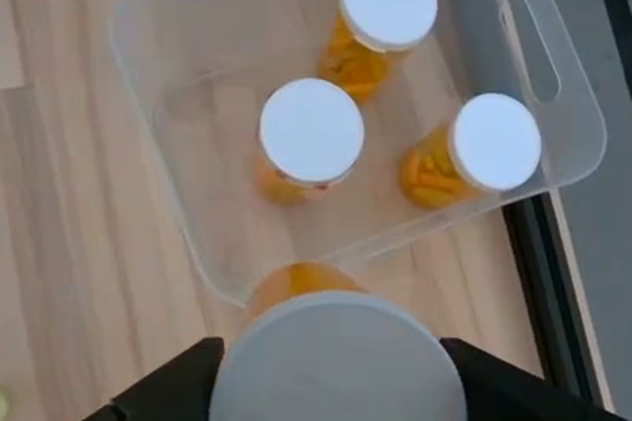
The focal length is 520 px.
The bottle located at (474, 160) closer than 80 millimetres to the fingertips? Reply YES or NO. NO
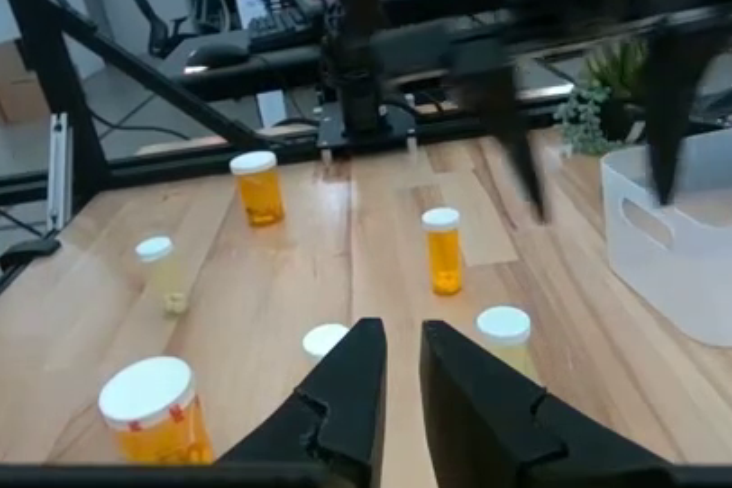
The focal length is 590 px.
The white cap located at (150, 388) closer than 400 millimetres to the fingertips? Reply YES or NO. YES
